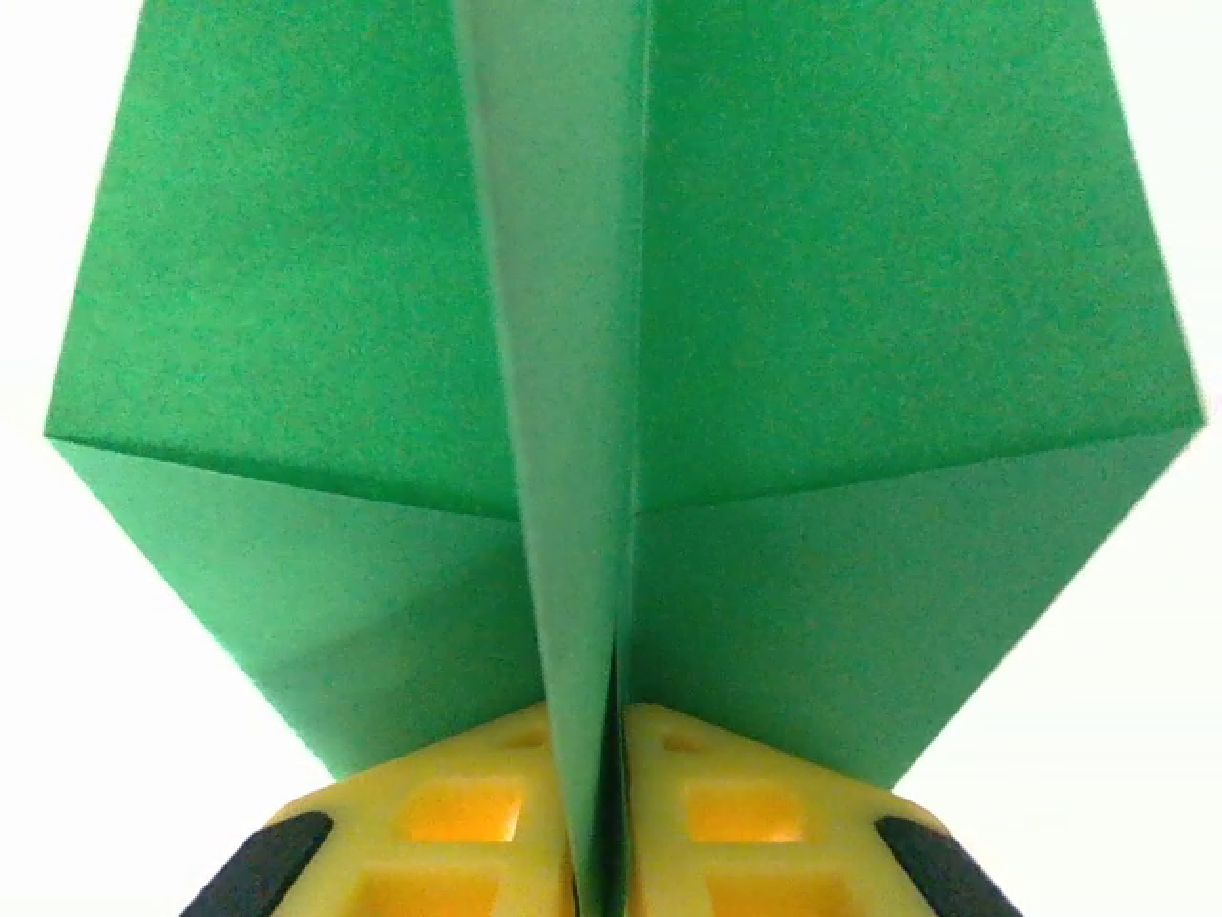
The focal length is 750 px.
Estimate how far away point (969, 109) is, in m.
0.060
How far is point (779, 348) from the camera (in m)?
0.067
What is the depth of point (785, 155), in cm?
6.6
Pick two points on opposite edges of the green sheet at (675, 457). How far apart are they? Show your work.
Physical size ≈ 9.0 cm
Edges: (65, 457), (1171, 457)
Size in the image = 1171 - 65 = 1106 px
